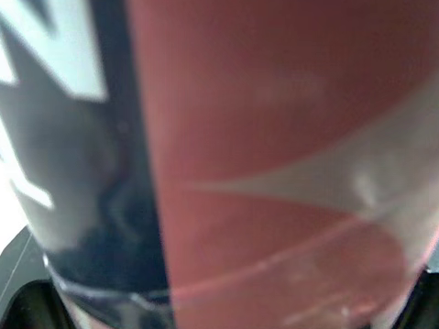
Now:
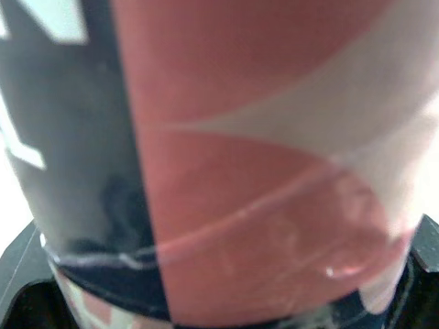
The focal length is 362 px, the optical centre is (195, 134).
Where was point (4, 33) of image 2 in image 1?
moved
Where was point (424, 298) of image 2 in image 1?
on the gripper
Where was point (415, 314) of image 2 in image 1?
on the gripper
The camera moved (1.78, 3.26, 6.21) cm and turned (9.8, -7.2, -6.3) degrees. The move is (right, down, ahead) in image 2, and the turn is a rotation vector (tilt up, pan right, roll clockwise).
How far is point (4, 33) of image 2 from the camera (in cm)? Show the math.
Match in image 1: it moved, so can't triangulate
Depth: about 4.2 cm
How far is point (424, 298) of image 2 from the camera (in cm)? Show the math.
Match in image 1: it moves with the camera, so can't triangulate
Depth: about 6.2 cm
